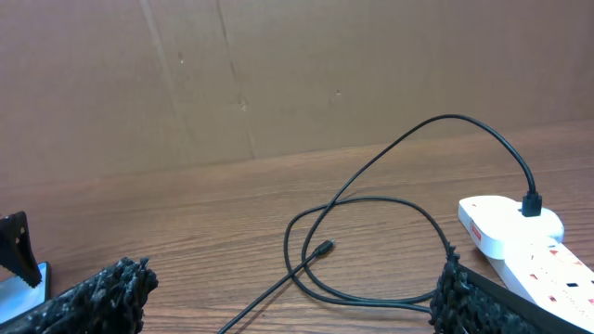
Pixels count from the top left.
(1) What is the distance between the camera and the white power strip located at <545, 275>?
1. 5 inches
2. 10 inches
Solution: 2. 10 inches
(2) is the white power strip located at <545, 275> on the gripper's right side
1. Yes
2. No
Solution: 1. Yes
